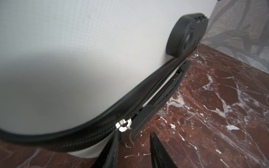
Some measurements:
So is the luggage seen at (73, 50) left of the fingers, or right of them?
I'm going with left.
